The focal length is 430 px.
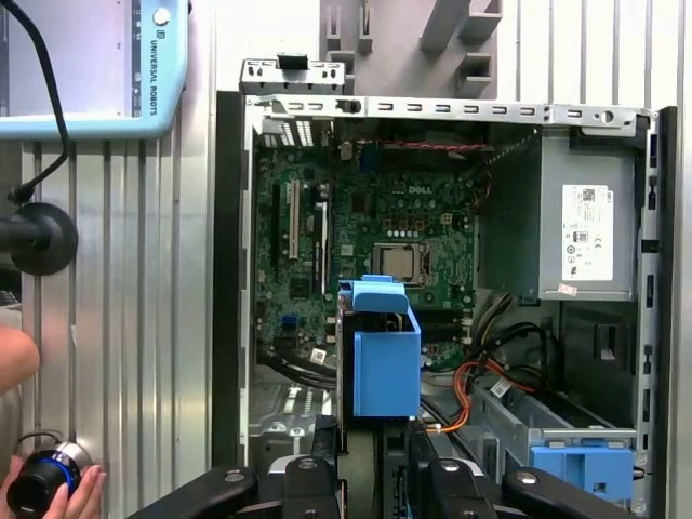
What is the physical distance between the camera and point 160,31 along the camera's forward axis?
1.465 feet

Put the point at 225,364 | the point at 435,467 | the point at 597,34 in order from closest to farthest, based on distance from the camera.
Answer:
the point at 435,467 → the point at 225,364 → the point at 597,34

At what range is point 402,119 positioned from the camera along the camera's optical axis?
1.071 feet

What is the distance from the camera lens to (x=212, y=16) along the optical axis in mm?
487

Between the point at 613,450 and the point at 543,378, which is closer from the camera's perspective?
the point at 613,450

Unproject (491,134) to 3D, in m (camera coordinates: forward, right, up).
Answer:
(0.352, 0.120, 0.108)

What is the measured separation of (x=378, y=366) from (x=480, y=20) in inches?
18.42

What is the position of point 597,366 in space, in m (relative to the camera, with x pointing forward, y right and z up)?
(0.416, 0.247, -0.099)

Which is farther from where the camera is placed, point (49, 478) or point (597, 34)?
point (597, 34)

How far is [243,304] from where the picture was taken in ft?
1.074

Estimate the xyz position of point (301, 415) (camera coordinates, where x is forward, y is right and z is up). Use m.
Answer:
(0.375, -0.040, -0.133)

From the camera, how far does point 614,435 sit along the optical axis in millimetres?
339

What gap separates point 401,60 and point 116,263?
40.3cm

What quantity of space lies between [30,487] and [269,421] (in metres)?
0.294

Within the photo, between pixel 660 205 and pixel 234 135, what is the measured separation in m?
0.338

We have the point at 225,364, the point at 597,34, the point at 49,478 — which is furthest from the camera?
the point at 597,34

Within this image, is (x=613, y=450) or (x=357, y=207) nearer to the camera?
(x=613, y=450)

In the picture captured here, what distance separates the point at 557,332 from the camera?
0.495 meters

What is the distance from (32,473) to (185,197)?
1.092 ft

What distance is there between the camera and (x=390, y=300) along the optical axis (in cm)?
12.8

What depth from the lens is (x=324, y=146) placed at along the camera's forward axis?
0.461 metres

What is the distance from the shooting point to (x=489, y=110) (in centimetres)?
32.6

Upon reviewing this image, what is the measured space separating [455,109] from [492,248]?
0.178 metres
